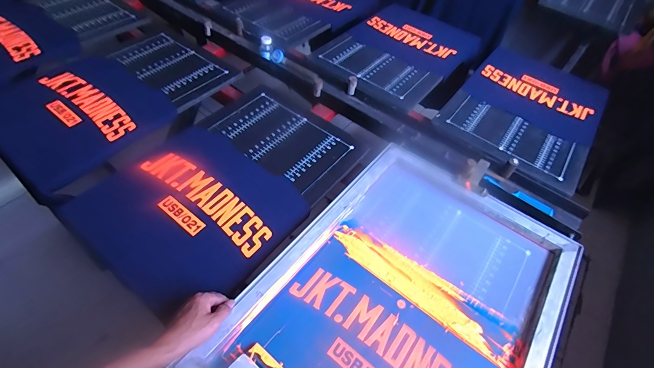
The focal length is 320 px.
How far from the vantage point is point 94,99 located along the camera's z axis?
86.5 centimetres

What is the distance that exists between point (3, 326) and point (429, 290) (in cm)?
157.8

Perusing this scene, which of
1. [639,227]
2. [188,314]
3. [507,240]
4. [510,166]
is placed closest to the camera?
[188,314]

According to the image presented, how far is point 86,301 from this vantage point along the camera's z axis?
1.31 m

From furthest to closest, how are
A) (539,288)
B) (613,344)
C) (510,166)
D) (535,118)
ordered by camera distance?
(613,344), (535,118), (510,166), (539,288)

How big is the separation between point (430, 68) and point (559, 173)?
0.50 metres

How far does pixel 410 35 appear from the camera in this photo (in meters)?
1.20

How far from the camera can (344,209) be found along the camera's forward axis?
2.256ft

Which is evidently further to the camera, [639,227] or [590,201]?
[590,201]

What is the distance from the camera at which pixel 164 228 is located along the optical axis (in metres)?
0.66

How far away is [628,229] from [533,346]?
1.49 m

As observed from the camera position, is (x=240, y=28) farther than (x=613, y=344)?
No

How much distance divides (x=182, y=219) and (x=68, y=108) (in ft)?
1.53

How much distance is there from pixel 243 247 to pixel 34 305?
1230 millimetres

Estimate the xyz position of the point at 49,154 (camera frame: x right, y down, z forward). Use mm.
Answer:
(-640, -68, 748)

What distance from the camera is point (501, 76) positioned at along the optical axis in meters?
1.07

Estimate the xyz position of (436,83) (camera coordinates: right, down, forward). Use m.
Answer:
(0.350, -0.323, 1.040)

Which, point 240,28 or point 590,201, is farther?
point 590,201

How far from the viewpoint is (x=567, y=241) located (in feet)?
2.20

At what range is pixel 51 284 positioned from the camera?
1340 mm

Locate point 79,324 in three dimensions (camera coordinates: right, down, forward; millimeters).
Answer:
(-957, 544, 1252)

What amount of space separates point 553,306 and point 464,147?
0.42 meters

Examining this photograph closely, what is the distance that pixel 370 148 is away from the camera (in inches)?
33.04
